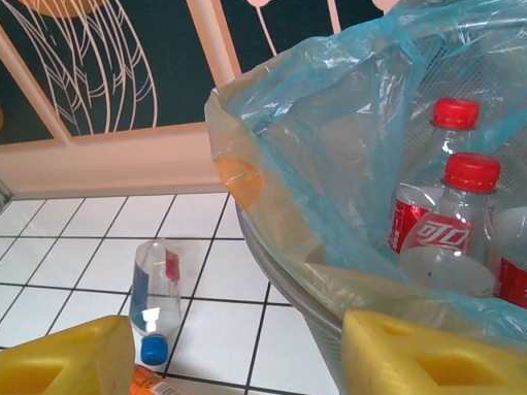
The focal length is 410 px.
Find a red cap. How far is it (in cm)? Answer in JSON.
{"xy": [470, 171], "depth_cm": 24.7}
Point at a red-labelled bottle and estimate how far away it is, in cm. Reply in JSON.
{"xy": [418, 194], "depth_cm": 31.2}
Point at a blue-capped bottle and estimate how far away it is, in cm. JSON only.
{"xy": [155, 313], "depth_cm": 47.7}
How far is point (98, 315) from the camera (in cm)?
55.6
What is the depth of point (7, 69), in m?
0.668
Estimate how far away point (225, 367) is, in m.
0.446
